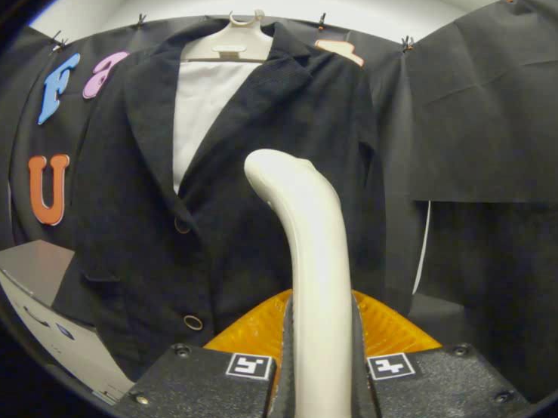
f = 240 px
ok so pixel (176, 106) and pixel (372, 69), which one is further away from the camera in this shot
pixel (372, 69)
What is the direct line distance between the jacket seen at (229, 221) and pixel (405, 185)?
713 millimetres
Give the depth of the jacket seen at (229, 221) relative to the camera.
236 millimetres
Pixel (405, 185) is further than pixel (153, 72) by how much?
537 millimetres
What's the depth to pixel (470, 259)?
527 millimetres
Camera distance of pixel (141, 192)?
219 millimetres
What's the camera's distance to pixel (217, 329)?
224 millimetres
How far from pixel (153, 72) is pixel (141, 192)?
161 millimetres
